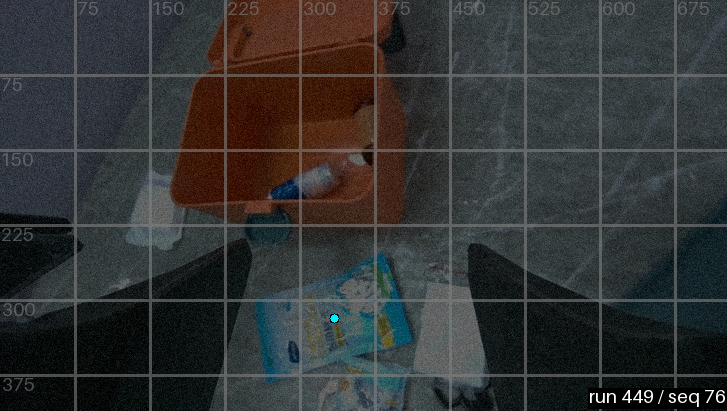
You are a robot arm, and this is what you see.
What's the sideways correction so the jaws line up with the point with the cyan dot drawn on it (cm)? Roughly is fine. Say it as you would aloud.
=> Left by three centimetres
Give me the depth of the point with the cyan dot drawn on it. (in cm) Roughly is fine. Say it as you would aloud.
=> Forty centimetres
